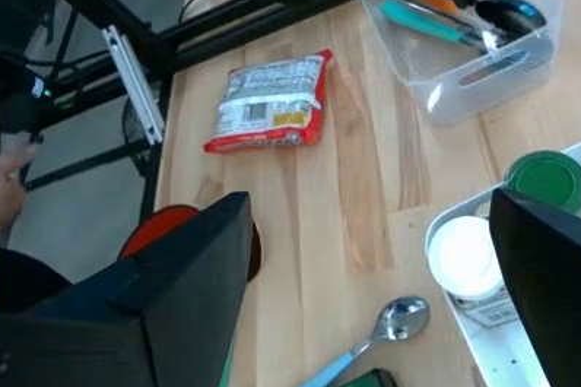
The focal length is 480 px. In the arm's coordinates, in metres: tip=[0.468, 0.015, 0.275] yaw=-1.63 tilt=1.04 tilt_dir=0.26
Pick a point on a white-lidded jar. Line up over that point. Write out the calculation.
White-lidded jar: at (469, 254)
Going straight down, the gripper lands at: (545, 373)
Error right in the picture ≈ -0.015 m
Error up in the picture ≈ 0.046 m
Picture right, in the arm's axes = (cos(yaw), sin(yaw)) = (cos(-1.63), sin(-1.63)) = (-0.059, -0.998)
Picture up, in the arm's axes = (-sin(yaw), cos(yaw)) = (0.998, -0.059)
Move = error right · picture right + error up · picture up = -0.015 · (-0.059, -0.998) + 0.046 · (0.998, -0.059) = (0.047, 0.012) m
New position = tip + move = (0.468, 0.015) + (0.047, 0.012) = (0.515, 0.027) m
Length of the move = √(0.047² + 0.012²) = 0.049 m
Lined up before the move (within 0.02 m)? 0.049 ≥ 0.02, so no
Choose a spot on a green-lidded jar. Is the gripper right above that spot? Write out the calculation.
Green-lidded jar: at (546, 184)
Going straight down, the gripper lands at: (545, 373)
Error right in the picture ≈ 0.032 m
Error up in the picture ≈ 0.079 m
Picture right, in the arm's axes = (cos(yaw), sin(yaw)) = (cos(-1.63), sin(-1.63)) = (-0.059, -0.998)
Picture up, in the arm's axes = (-sin(yaw), cos(yaw)) = (0.998, -0.059)
Move = error right · picture right + error up · picture up = 0.032 · (-0.059, -0.998) + 0.079 · (0.998, -0.059) = (0.077, -0.037) m
New position = tip + move = (0.468, 0.015) + (0.077, -0.037) = (0.545, -0.022) m
Length of the move = √(0.077² + (-0.037)²) = 0.085 m
Lined up (within 0.02 m)? 0.085 ≥ 0.02, so no
